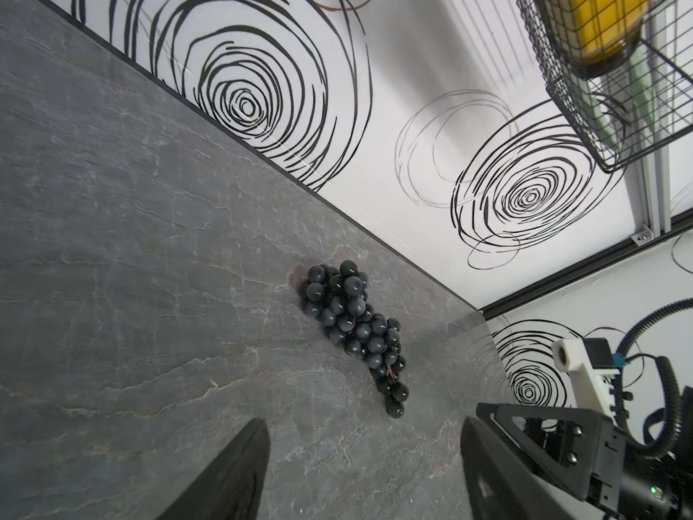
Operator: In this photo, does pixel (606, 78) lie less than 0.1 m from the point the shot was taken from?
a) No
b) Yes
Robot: a
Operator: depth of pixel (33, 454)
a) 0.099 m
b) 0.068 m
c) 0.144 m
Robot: c
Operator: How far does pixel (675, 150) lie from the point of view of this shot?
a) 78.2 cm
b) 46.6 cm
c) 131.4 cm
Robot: b
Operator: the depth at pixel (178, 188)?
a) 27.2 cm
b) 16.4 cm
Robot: a
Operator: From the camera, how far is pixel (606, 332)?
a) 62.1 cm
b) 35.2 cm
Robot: a
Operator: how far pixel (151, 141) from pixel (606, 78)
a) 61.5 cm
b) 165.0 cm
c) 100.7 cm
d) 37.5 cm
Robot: d
